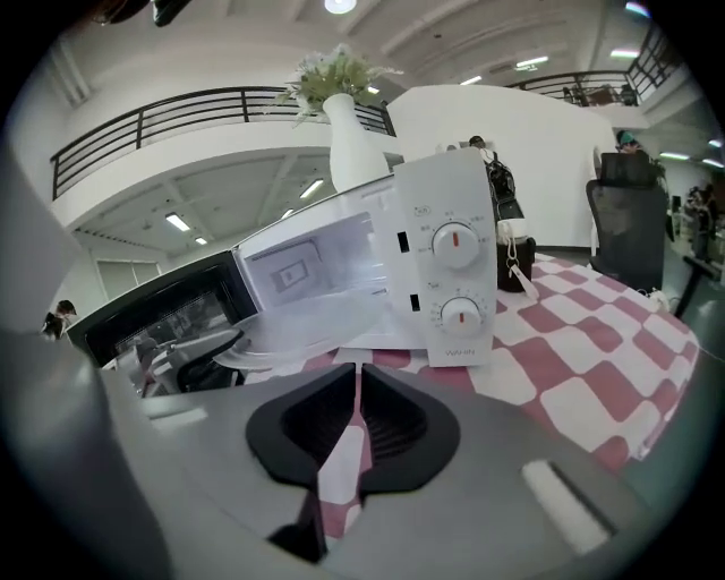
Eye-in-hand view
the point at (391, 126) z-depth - 280.2 cm
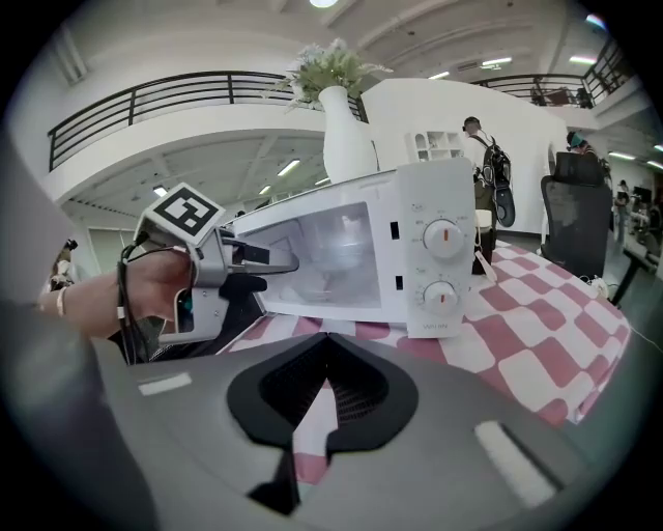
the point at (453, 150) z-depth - 182.2 cm
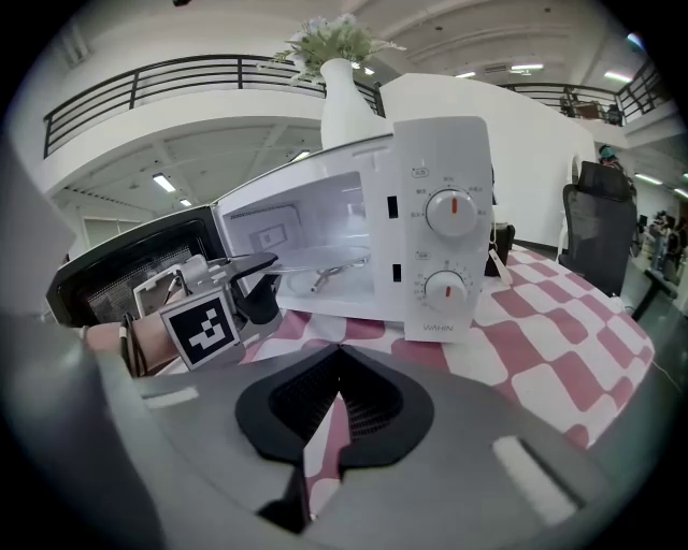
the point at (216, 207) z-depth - 25.6 cm
